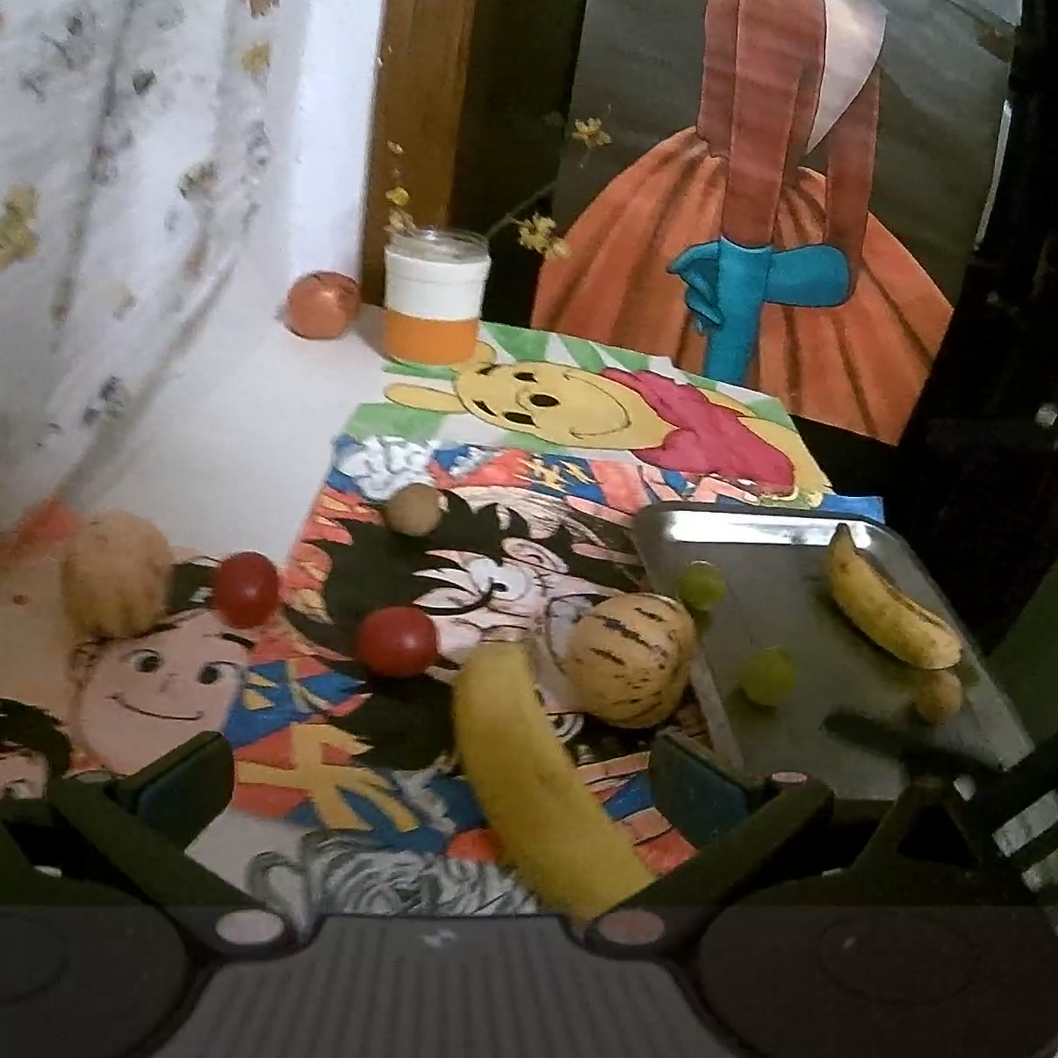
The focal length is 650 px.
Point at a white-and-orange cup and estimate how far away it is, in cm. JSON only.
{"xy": [436, 270], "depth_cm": 46.7}
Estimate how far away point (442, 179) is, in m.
0.510
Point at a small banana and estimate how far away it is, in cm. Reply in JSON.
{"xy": [905, 628], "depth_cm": 28.6}
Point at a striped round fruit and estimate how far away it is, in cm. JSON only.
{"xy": [632, 651], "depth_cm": 23.2}
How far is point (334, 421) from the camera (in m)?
0.435
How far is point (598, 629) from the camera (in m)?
0.243
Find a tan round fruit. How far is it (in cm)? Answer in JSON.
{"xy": [115, 572], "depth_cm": 24.2}
